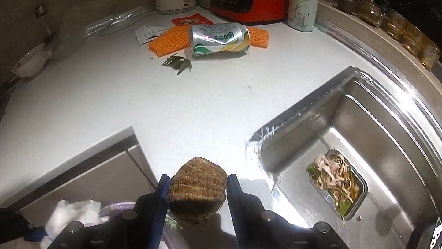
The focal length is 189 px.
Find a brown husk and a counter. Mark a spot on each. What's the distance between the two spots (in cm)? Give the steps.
Brown husk: at (199, 191), depth: about 10.5 cm
Counter: at (125, 96), depth: about 29.9 cm
Difference in the image plane: about 15.5 cm
Depth difference = 29.9 - 10.5 = 19.4 cm
Distance = sqrt(difference in the image plane^2 + depth difference^2) = sqrt(15.5^2 + 19.4^2) = 24.8 cm
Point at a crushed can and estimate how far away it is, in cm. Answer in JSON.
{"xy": [220, 40], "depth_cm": 30.5}
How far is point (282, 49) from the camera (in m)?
0.354
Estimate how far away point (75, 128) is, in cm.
26.8
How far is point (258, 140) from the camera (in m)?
0.222
